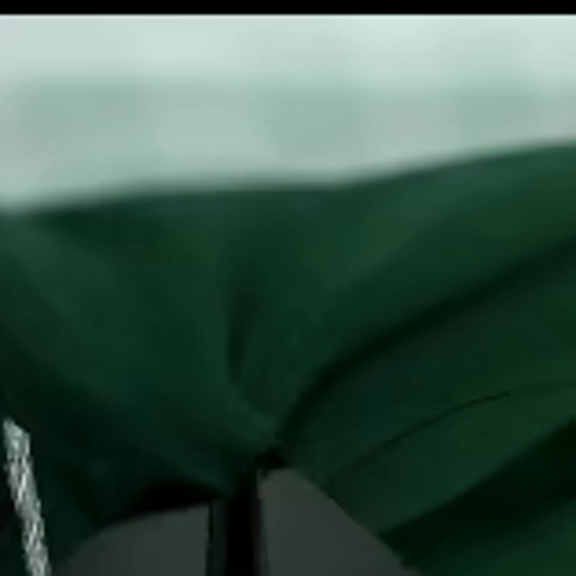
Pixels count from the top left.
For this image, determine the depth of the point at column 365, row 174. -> Close to 30.9 cm.
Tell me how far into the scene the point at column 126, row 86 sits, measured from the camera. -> Somewhere near 26.7 cm.
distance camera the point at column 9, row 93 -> That's 24.9 cm.
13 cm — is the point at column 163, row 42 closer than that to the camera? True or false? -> false
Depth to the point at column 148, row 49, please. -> Roughly 27.1 cm.
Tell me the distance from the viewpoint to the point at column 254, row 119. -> 28.9 cm, roughly.
